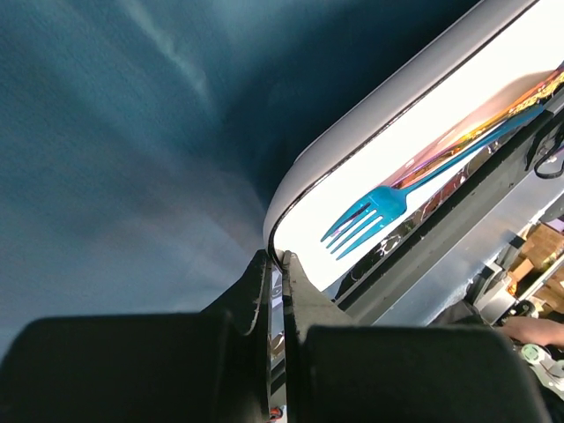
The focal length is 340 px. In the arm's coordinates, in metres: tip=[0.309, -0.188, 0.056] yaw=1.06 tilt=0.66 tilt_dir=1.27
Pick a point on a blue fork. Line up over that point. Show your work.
Blue fork: pixel (384, 203)
Where the gripper would land: (230, 209)
Error right in the image ≈ 0.085 m
Error up in the image ≈ -0.017 m
Image right, in the arm's axes = (cos(yaw), sin(yaw)) = (cos(1.06), sin(1.06)) = (0.489, 0.872)
Image up, in the arm's axes = (-sin(yaw), cos(yaw)) = (-0.872, 0.489)
Move = error right × image right + error up × image up = 0.085 × (0.489, 0.872) + (-0.017) × (-0.872, 0.489) = (0.056, 0.066) m
Target = tip + move = (0.309, -0.188) + (0.056, 0.066) = (0.365, -0.122) m
Distance to move = √(0.056² + 0.066²) = 0.087 m
Lined up to begin with (within 0.02 m)? 0.087 ≥ 0.02, so no
